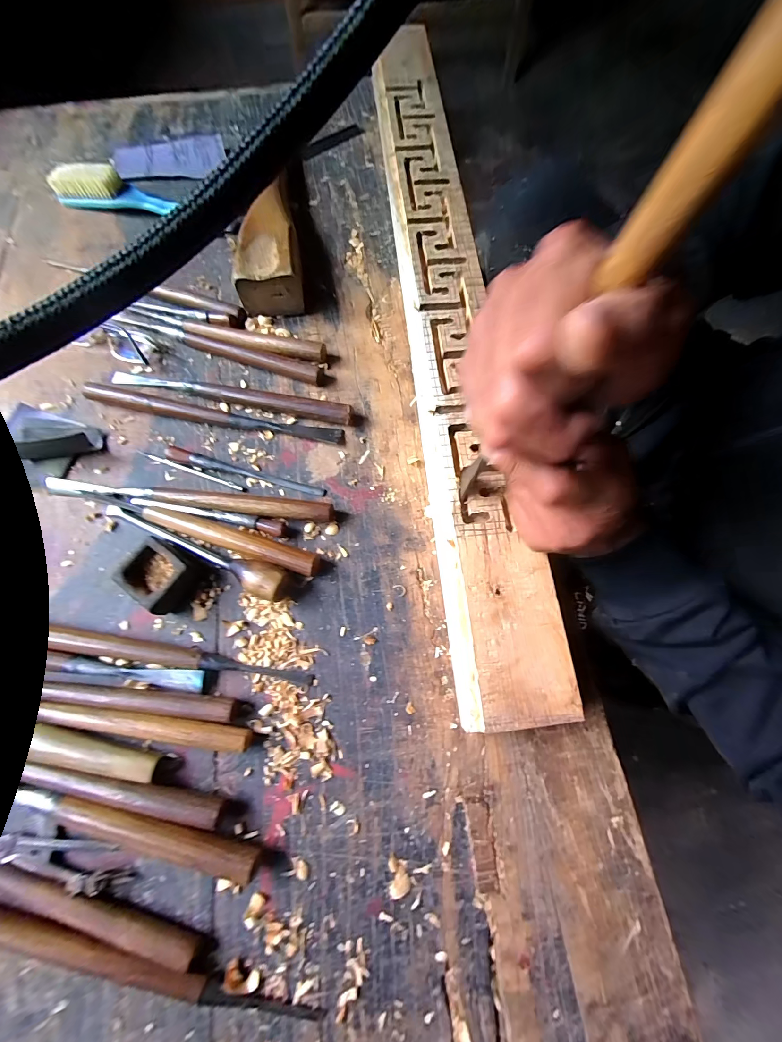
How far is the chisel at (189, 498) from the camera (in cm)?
31.8
